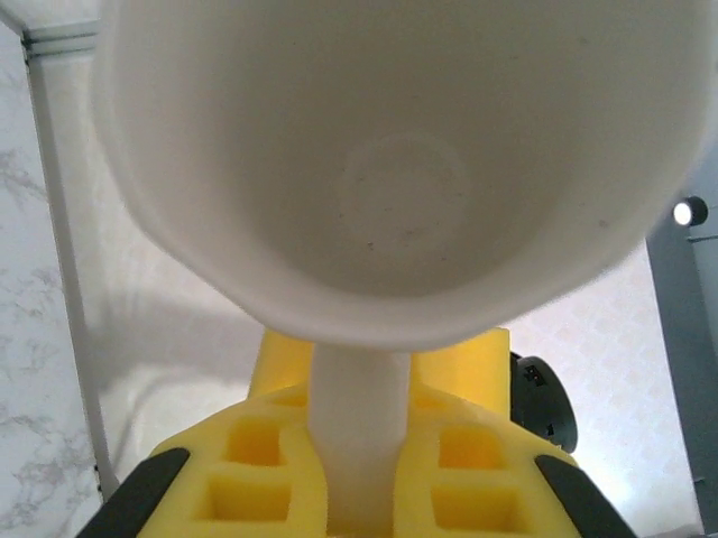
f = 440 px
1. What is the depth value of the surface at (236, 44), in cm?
Roughly 9.1 centimeters from the viewpoint.
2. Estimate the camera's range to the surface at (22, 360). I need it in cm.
Depth: 50.0 centimeters.
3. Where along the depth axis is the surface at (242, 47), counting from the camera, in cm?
It's about 9.3 centimeters away.
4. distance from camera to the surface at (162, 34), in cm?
Approximately 7.6 centimeters.
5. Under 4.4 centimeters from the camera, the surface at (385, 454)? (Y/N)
N.
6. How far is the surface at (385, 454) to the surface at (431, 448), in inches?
I get 0.3 inches.
